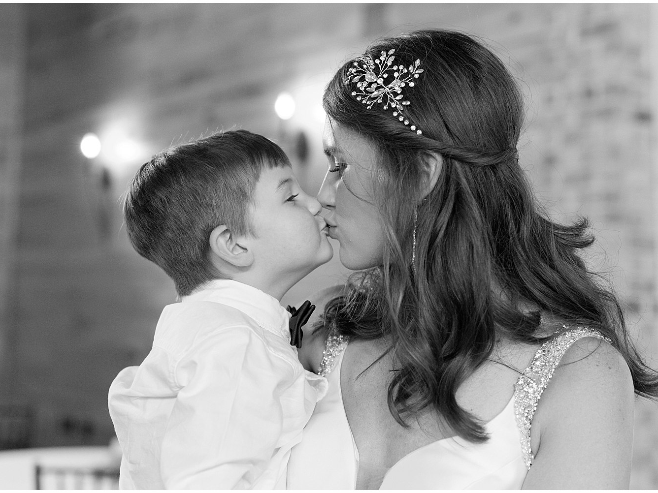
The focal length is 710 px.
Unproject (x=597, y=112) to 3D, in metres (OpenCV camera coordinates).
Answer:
(1.13, -0.56, 2.96)

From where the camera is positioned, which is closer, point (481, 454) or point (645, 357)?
point (481, 454)

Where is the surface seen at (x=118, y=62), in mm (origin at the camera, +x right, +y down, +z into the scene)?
(-1587, -1386, 5356)

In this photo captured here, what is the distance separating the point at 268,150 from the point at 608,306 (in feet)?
2.63

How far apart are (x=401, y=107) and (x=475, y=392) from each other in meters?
0.58

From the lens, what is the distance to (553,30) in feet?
10.3

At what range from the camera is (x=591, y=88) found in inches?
118

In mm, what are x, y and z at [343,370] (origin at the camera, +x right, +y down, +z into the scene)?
(33, 277, 1583)

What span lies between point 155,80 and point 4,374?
116 inches

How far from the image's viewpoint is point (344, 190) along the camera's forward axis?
1.52 meters

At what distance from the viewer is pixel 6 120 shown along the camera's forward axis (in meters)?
6.31

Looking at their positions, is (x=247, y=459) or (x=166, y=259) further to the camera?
(x=166, y=259)

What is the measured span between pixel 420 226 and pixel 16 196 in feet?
18.6

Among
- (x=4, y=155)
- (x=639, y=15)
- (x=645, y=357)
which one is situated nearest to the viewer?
(x=645, y=357)

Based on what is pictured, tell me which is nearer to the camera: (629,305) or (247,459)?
(247,459)

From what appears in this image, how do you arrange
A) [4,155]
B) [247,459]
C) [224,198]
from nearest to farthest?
[247,459] → [224,198] → [4,155]

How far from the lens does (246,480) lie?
128 centimetres

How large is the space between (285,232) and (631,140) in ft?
6.53

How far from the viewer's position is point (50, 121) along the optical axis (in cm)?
589

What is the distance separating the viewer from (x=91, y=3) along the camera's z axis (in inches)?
226

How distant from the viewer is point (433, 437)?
1.35 meters

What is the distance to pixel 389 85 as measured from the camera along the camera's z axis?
1.46 m

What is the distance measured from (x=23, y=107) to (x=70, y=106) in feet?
2.80
